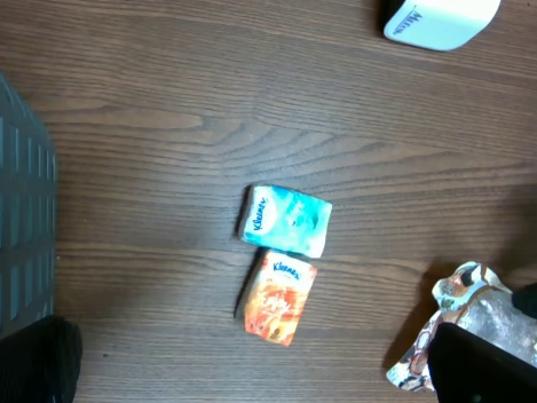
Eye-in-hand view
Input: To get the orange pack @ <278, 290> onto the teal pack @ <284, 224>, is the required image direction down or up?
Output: up
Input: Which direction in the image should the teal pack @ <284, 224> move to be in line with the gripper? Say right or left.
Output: left
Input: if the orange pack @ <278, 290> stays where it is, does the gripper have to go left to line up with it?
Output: No
